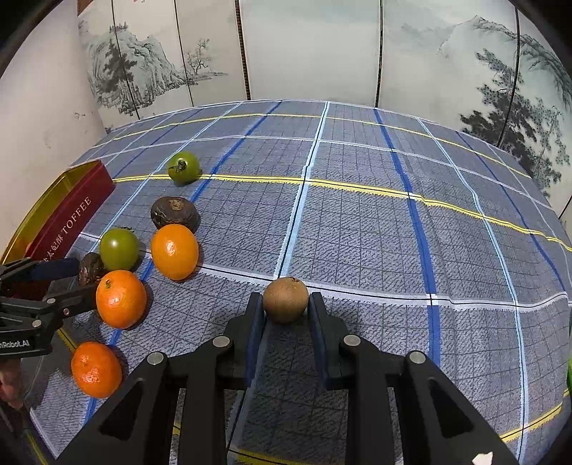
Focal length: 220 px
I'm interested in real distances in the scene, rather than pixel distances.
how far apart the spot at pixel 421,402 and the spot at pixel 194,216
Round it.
19 cm or so.
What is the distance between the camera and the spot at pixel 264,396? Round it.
About 10 cm.
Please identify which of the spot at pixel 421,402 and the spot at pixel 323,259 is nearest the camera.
The spot at pixel 421,402, it seems.
